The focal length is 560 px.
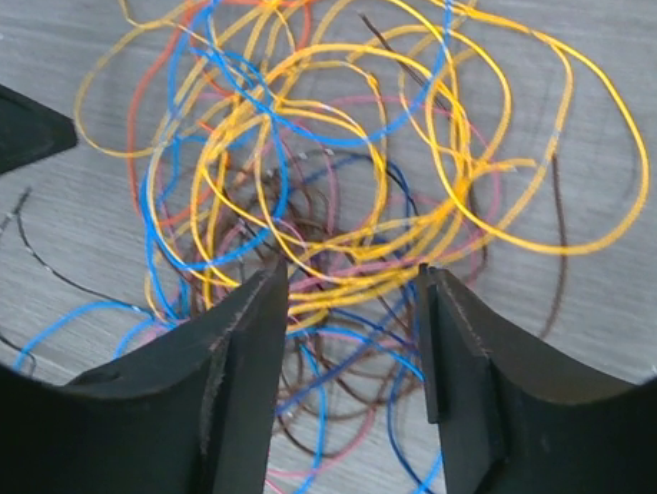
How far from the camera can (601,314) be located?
23.4 cm

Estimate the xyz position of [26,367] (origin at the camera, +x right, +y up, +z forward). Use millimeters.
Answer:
(-181, -72, 351)

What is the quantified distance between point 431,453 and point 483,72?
0.180 meters

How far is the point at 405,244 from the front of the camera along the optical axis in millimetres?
262

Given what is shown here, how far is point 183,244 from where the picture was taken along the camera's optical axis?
1.039 ft

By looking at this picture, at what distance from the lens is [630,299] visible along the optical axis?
230 millimetres

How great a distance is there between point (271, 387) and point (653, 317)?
180 millimetres

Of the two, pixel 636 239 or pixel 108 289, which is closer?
pixel 636 239

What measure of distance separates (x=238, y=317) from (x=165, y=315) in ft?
0.737

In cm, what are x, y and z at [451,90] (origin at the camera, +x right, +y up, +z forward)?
(6.0, 7.6, 26.6)

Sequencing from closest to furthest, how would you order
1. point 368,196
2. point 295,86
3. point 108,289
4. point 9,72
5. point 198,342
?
point 198,342 → point 368,196 → point 295,86 → point 108,289 → point 9,72

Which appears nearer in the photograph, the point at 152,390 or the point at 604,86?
the point at 152,390

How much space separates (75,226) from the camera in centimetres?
34.9

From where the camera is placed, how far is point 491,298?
252 millimetres

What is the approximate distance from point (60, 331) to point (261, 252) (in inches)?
5.58

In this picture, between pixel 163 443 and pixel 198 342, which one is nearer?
pixel 163 443

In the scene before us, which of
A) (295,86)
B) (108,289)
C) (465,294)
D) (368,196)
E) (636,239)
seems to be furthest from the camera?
(108,289)

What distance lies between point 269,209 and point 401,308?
0.087 m

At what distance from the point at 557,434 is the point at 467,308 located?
63 mm

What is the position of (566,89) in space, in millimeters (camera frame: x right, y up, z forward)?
(109, 72, 246)

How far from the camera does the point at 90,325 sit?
0.337 meters

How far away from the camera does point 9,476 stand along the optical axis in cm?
4.2

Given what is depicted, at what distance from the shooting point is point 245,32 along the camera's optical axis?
314mm
